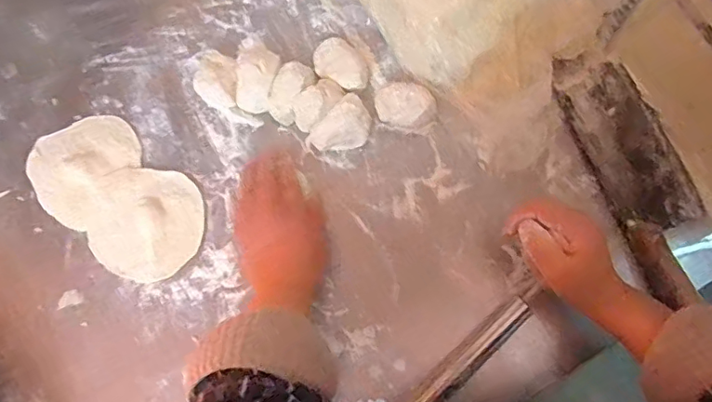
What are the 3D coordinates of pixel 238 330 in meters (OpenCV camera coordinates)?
(-0.094, 0.104, 0.436)

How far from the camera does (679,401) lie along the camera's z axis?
37.1cm

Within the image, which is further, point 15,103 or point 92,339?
point 15,103

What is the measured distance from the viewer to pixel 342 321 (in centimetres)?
50.2

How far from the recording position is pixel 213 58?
0.554 m

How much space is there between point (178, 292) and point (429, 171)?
10.72 inches

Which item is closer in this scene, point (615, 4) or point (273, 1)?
point (615, 4)

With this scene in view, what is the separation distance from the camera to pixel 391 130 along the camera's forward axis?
54.8 centimetres

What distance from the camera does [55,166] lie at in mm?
538

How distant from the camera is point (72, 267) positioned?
1.693 ft

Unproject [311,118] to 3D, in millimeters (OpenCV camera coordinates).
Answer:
(-44, -84, 532)

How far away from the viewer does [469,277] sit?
20.21 inches

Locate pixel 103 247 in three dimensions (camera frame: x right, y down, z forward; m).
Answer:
(-0.240, 0.043, 0.519)

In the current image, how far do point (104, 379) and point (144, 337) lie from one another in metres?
0.047

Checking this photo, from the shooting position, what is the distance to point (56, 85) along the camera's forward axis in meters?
0.573

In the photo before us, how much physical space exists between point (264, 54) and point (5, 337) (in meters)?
0.358

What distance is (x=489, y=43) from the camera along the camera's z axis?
0.510m

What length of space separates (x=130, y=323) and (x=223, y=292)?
0.285ft

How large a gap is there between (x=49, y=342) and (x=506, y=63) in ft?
1.673

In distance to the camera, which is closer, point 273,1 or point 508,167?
point 508,167

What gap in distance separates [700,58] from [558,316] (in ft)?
0.918
